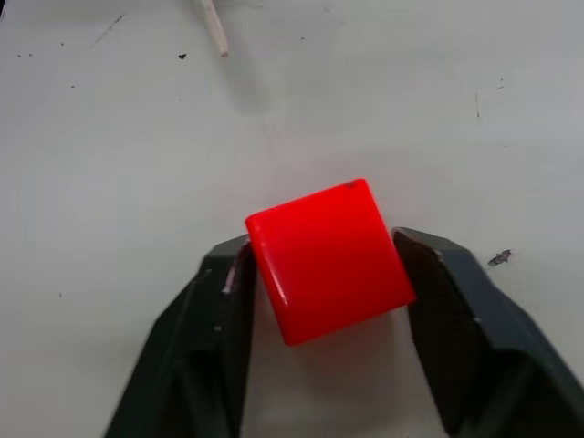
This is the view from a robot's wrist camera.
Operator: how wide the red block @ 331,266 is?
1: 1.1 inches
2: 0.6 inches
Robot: 1
